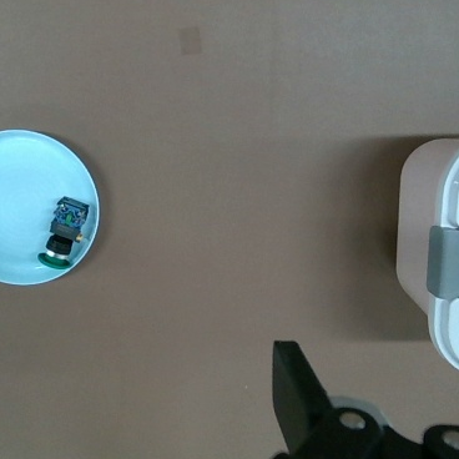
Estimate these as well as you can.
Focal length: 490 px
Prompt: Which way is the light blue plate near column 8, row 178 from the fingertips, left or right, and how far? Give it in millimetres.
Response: Left 173 mm.

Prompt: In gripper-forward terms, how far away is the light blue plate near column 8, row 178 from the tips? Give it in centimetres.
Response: 40.6 cm.

